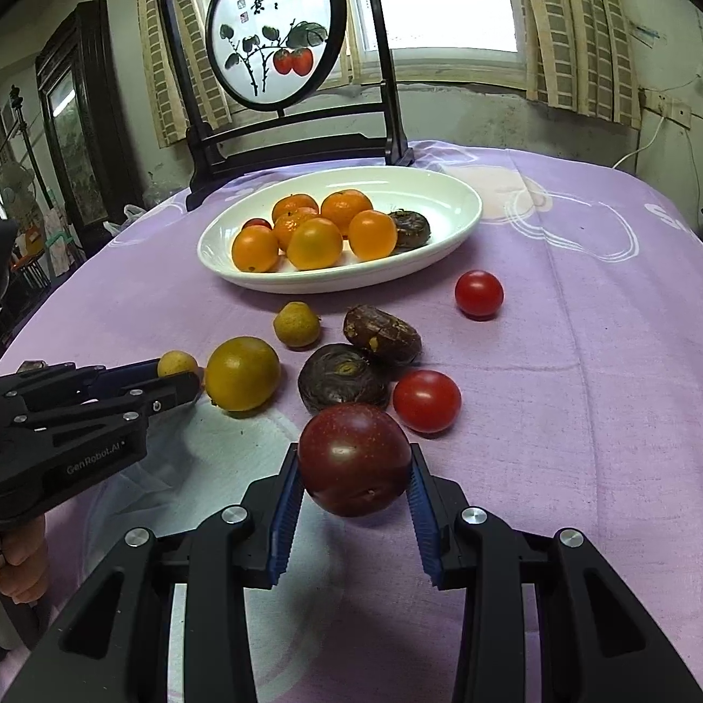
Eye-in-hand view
- A list of the two items meant to run from left to right was accidentally written right to left. Which item heads that mistaken list, the red tomato at pixel [427, 399] or the small yellow fruit at pixel [298, 325]?
- the red tomato
- To push the red tomato at pixel [427, 399] toward the small yellow fruit at pixel [298, 325], which side of the red tomato at pixel [427, 399] does my hand go on, left or right, from the camera's view?
- right
- Would a student be correct in claiming the camera is closer to the dark brown fruit at pixel [355, 452] than to the small yellow fruit at pixel [298, 325]?
- yes
